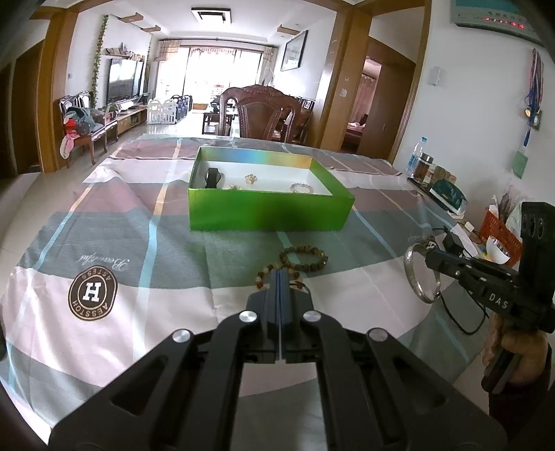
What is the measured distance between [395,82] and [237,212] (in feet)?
11.70

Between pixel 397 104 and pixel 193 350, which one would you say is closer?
pixel 193 350

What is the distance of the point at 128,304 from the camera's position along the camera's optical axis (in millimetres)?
183

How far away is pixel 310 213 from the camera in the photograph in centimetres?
34.9

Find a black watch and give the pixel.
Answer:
(212, 177)

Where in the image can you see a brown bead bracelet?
(305, 258)

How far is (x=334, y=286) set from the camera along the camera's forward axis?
0.28 metres

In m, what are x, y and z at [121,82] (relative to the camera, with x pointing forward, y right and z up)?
(2.806, -3.237, 2.855)

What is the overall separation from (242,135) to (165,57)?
5.47 m

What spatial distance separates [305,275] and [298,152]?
0.60m

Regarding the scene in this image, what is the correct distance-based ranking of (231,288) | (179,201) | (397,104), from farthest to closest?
(397,104)
(179,201)
(231,288)

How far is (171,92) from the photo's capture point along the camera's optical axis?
443.9 cm

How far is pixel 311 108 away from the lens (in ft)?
8.26

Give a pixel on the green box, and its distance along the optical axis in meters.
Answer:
[271, 212], 0.328 meters

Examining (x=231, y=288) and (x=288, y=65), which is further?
(x=288, y=65)

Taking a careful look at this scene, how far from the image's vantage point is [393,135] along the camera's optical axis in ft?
8.80

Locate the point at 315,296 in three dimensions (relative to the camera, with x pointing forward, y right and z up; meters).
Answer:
(0.260, 0.048, -0.098)

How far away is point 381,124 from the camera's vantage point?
9.362ft

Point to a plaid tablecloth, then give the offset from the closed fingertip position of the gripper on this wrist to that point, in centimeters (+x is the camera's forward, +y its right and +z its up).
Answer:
(104, 222), offset (14.2, -29.3, 3.1)

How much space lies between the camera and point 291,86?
3.54 meters

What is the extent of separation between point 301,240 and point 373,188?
430mm
